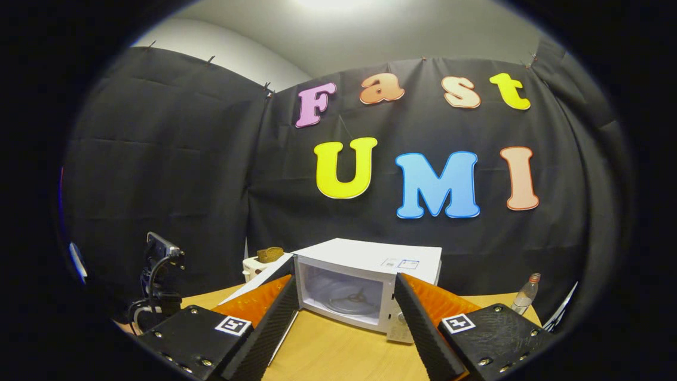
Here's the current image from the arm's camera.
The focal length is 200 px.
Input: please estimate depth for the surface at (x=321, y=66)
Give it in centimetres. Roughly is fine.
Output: 232 centimetres
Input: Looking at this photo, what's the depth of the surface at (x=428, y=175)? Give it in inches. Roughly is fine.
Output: 28 inches
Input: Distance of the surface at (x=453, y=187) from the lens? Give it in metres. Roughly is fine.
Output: 0.66 metres
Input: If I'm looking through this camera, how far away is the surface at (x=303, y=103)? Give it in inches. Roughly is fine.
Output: 45 inches
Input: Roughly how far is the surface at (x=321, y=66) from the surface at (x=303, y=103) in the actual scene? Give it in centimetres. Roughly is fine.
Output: 189 centimetres
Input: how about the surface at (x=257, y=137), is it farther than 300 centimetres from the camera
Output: no
